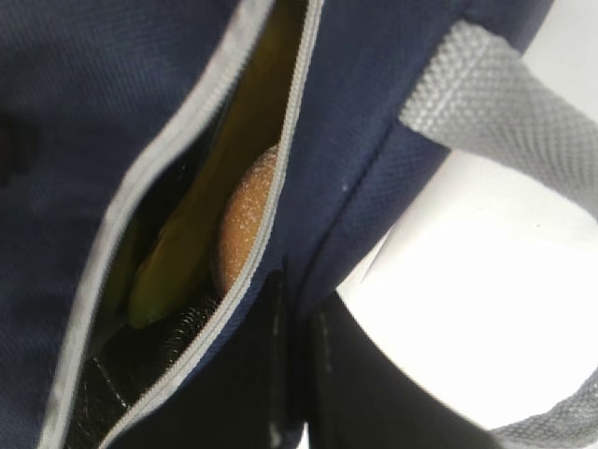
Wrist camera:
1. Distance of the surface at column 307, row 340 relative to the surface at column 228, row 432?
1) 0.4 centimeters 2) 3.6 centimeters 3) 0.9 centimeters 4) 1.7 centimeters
2) 3.6 centimeters
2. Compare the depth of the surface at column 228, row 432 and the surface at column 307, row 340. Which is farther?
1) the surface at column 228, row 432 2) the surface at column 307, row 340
2) the surface at column 307, row 340
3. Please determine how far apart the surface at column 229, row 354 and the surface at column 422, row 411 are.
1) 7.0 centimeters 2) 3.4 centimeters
2) 3.4 centimeters
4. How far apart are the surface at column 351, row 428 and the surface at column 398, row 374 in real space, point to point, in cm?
1.7 centimeters.
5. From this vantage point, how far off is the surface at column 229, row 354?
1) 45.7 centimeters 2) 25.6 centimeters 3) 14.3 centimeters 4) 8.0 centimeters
4) 8.0 centimeters
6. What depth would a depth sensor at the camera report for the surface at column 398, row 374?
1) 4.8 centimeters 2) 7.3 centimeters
2) 7.3 centimeters
